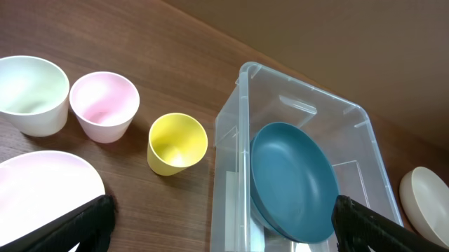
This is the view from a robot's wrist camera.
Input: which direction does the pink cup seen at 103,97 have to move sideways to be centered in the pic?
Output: Right.
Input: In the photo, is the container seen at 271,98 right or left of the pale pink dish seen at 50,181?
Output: Right.
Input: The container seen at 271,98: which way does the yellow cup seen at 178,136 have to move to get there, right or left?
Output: Right.
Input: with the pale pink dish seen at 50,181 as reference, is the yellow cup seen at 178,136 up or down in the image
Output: Up.
